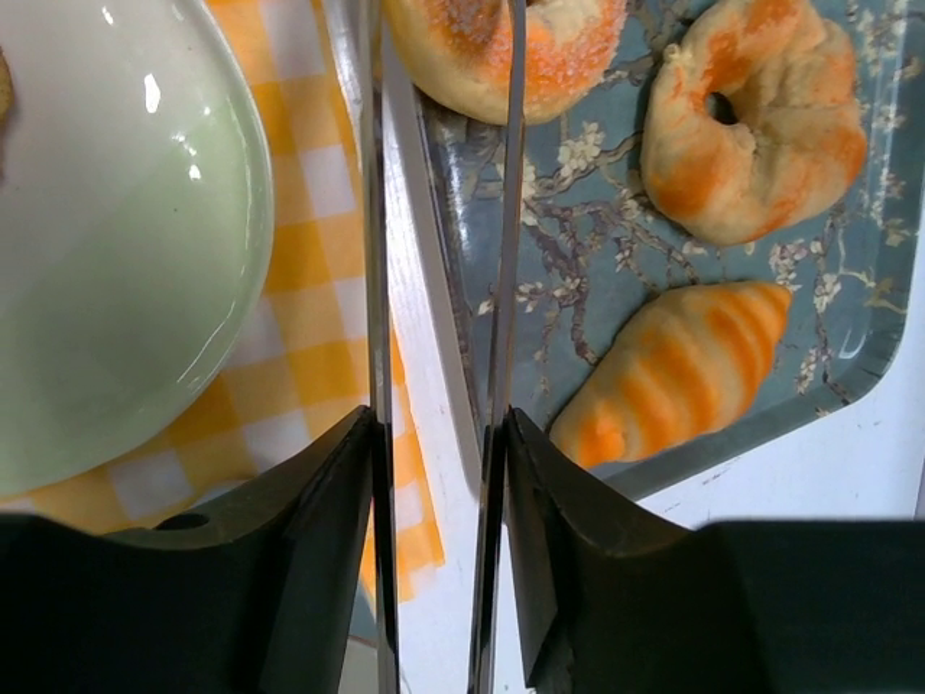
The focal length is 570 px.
The side of the image the tray near [599, 252] must move toward to reach the bagel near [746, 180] is the right.
the way the plate near [136, 187] has to move sideways to be horizontally centred in the shot: right.
